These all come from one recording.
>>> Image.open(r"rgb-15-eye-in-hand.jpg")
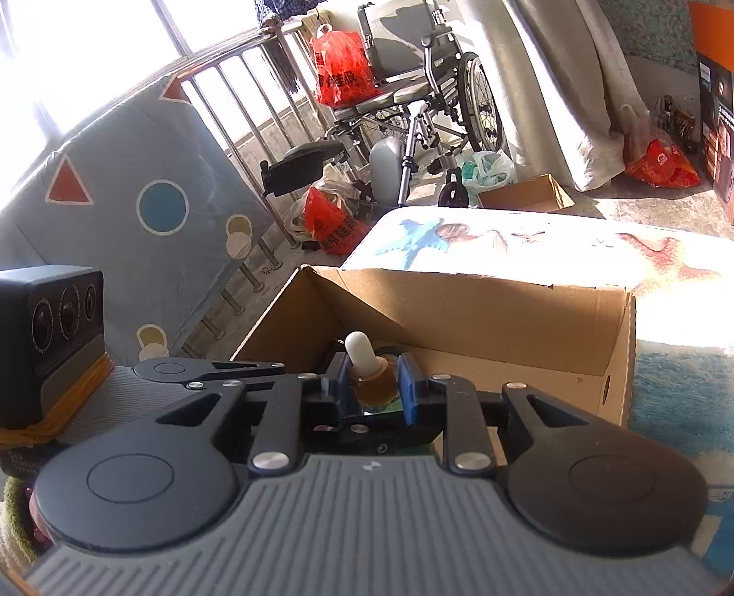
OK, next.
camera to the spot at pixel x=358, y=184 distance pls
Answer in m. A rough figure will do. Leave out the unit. 1.5
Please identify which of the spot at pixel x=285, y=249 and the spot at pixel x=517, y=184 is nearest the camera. spot at pixel x=517, y=184
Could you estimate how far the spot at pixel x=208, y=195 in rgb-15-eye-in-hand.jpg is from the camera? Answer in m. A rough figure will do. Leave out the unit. 1.3
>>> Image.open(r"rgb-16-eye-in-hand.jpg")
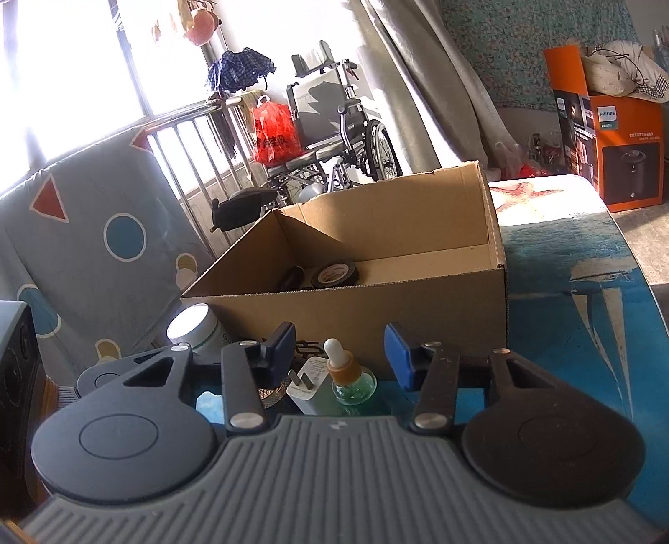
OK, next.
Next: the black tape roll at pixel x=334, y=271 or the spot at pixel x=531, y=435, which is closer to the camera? spot at pixel x=531, y=435
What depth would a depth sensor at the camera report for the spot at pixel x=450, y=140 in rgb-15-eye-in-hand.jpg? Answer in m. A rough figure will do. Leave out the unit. 1.4
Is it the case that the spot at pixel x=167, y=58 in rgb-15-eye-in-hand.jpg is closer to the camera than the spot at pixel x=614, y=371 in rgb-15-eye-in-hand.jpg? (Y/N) N
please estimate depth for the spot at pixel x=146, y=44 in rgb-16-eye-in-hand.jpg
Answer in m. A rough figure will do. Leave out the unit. 1.4
